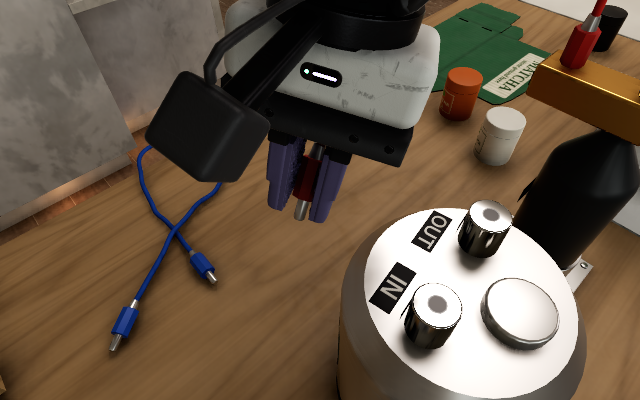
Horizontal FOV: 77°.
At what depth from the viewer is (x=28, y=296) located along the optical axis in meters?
0.45

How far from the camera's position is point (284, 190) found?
23.6 centimetres

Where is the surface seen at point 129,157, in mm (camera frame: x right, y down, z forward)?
(-839, -187, 1762)

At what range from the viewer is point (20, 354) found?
412 mm

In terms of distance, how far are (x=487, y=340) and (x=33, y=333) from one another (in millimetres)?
452

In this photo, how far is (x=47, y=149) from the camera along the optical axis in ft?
4.63

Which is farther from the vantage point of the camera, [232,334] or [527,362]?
[232,334]

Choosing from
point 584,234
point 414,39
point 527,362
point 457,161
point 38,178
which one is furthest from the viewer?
point 38,178

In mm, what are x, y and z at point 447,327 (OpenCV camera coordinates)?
(63, 63, 198)

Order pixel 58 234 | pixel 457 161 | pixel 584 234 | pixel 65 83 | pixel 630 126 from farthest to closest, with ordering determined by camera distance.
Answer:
pixel 65 83
pixel 457 161
pixel 58 234
pixel 584 234
pixel 630 126

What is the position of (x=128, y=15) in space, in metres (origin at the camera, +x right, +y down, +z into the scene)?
(-0.729, -0.702, 1.523)

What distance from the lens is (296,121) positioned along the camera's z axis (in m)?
0.20

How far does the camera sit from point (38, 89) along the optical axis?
50.65 inches

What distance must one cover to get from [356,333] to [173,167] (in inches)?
17.16

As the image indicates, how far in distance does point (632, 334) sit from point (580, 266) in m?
0.08

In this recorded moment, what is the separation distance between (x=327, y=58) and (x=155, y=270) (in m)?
0.38

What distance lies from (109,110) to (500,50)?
4.390 ft

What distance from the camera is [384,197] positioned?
0.54m

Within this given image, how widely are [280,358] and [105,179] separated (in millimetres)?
1557

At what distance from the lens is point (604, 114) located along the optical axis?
0.987 feet

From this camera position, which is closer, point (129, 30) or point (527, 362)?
point (527, 362)

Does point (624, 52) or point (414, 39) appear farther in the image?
point (624, 52)

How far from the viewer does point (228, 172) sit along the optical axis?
4.69 inches
